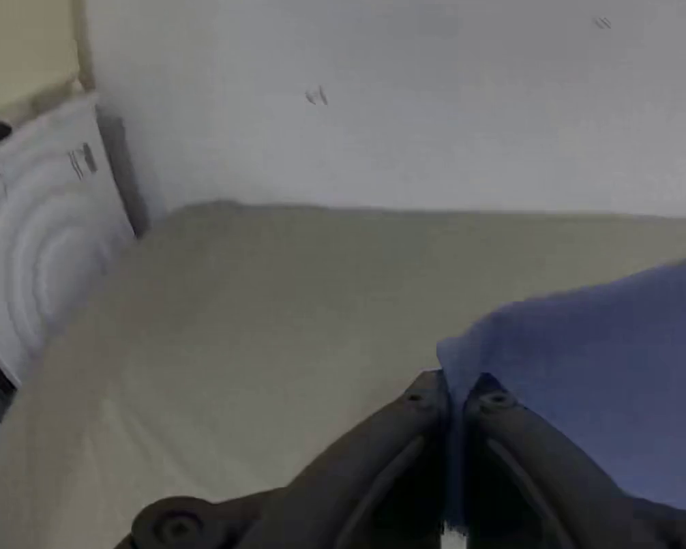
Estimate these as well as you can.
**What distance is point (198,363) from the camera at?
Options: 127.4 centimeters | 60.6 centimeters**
60.6 centimeters

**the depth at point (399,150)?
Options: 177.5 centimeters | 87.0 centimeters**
87.0 centimeters

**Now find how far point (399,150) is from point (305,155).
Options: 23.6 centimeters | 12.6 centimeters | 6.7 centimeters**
23.6 centimeters

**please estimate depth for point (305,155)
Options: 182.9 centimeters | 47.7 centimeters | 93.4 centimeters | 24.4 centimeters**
93.4 centimeters

